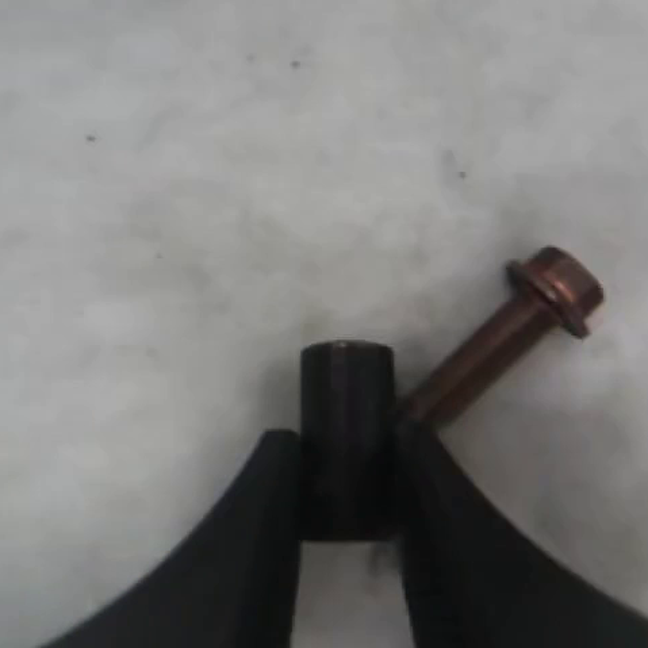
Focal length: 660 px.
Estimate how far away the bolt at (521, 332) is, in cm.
12.7
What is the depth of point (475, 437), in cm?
14.4
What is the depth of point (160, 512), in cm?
13.8
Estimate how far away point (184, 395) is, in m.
0.135
